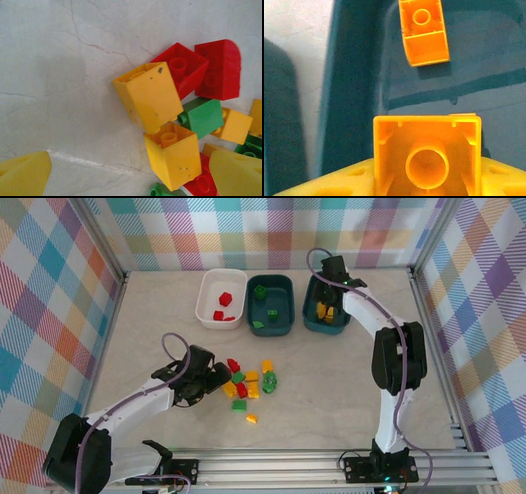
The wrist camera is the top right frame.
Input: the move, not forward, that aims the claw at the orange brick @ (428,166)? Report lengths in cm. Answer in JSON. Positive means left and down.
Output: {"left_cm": 0.0, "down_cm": -0.8}
